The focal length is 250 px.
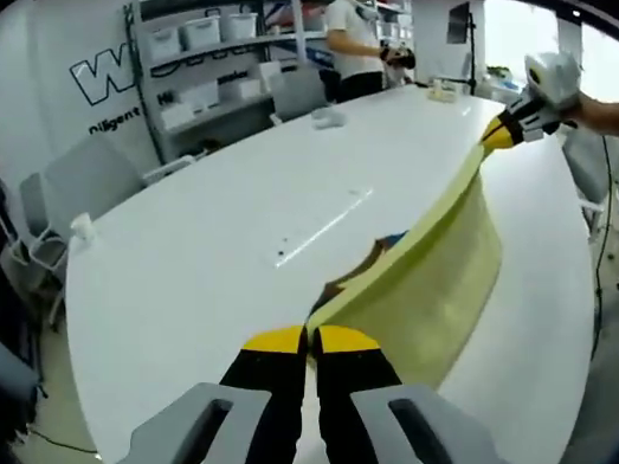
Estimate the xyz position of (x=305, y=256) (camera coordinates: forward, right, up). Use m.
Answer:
(0.428, -0.006, -0.041)

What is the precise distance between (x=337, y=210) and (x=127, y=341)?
0.479m

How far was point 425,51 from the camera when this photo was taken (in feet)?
11.882

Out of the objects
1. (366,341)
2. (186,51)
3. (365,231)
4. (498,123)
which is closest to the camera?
(366,341)

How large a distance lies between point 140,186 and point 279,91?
138.4 centimetres

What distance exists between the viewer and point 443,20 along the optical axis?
2987 millimetres

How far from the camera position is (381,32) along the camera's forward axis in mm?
2809

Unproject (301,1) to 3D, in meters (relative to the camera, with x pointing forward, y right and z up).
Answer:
(2.070, -0.120, 2.736)

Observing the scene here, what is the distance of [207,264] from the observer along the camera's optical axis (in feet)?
1.433

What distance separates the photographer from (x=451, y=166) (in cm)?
61.0

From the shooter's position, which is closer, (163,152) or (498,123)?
(498,123)

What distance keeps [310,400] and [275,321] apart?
126mm

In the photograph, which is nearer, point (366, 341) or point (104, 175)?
point (366, 341)

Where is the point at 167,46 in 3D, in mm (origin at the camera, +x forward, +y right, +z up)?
(1249, -1065, 1326)

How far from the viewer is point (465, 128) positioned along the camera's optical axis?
846 millimetres

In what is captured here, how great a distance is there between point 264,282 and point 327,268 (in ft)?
0.339

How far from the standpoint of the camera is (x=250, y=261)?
435 millimetres

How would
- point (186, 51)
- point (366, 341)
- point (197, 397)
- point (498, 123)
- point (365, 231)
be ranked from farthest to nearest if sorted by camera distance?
point (186, 51), point (365, 231), point (498, 123), point (366, 341), point (197, 397)

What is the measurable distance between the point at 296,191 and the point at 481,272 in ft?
1.424

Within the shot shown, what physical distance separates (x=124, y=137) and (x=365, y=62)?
2096 millimetres

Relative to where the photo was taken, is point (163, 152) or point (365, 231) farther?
point (163, 152)

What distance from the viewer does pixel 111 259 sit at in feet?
1.532

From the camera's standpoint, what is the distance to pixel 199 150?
213.4cm
